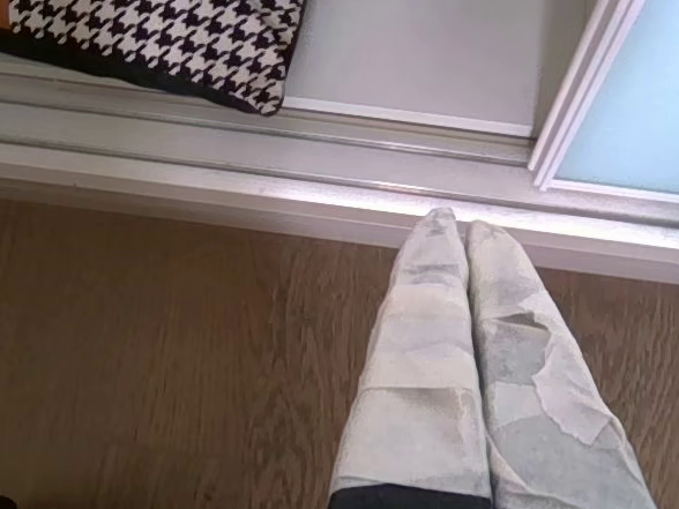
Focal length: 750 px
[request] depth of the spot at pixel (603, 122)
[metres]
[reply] 0.54 m
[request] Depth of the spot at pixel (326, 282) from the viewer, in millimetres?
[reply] 720 mm
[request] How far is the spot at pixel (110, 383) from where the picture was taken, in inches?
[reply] 28 in
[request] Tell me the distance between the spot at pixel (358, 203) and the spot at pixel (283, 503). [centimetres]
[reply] 27 cm
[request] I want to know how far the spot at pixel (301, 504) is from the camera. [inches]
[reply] 26 in
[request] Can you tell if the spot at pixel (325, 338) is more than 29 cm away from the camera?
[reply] yes
